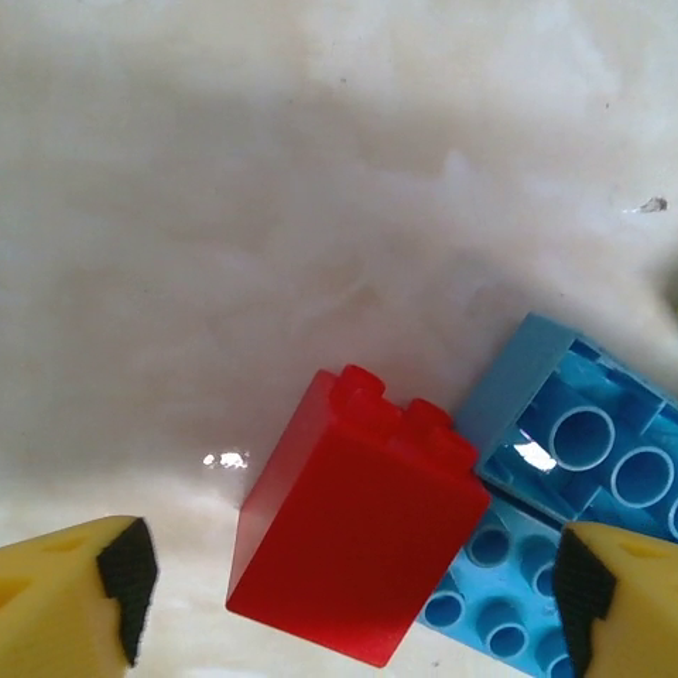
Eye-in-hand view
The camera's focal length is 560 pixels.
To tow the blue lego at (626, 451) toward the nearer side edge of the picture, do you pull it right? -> yes
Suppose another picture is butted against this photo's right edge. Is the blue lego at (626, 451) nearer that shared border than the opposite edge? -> yes
